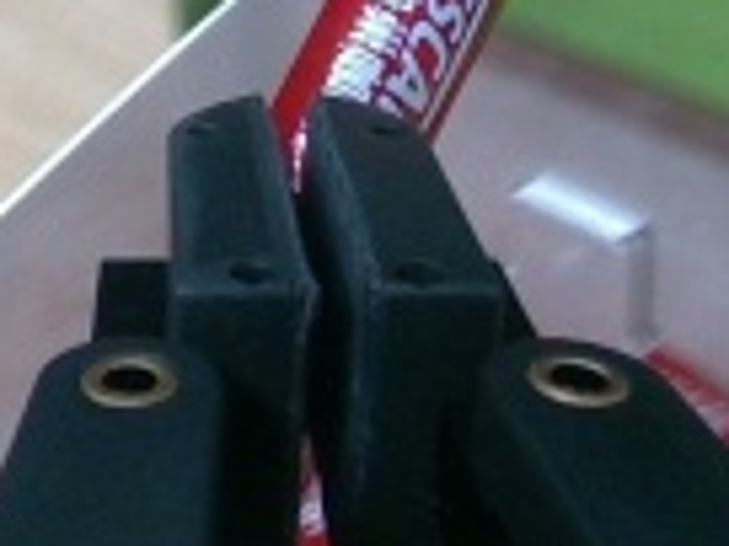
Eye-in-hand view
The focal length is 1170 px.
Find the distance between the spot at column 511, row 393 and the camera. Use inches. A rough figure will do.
Approximately 3 inches
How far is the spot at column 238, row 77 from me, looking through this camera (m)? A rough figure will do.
Approximately 0.23 meters
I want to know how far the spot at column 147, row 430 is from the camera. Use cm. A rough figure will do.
Approximately 7 centimeters
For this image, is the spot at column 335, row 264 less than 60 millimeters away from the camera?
No
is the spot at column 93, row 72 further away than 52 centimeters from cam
No
